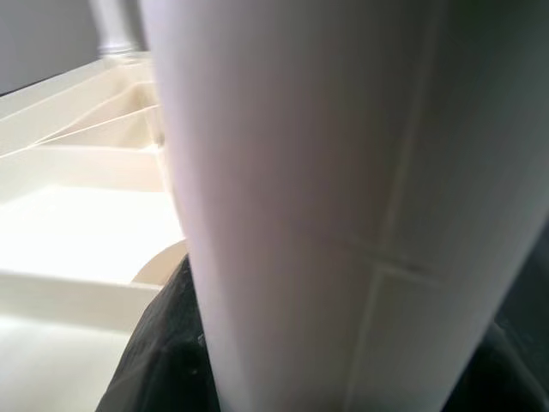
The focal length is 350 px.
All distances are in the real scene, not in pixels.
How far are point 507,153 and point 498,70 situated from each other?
11 mm

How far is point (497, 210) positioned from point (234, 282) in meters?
0.04

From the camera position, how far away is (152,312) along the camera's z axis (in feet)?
0.21

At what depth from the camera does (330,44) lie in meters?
0.04

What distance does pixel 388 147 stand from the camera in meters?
0.04

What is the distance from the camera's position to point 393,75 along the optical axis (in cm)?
4.1

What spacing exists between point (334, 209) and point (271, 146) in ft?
0.04

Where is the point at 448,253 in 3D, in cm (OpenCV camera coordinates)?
(2.6, 0.8, 5.2)

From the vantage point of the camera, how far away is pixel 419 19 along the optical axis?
38mm

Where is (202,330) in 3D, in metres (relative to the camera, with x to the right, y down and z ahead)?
(-0.013, 0.023, 0.061)

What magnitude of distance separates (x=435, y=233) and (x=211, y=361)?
44 mm

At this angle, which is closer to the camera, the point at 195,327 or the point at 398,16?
the point at 398,16

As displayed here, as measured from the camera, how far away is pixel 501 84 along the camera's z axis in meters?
0.04

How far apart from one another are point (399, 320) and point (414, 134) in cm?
3.1

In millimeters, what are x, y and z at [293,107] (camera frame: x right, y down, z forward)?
(2, -12, 44)

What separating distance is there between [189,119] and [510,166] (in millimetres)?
46

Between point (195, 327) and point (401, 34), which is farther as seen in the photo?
point (195, 327)

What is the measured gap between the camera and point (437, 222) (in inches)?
1.93

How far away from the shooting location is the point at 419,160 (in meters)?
0.04

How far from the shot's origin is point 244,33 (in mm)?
43
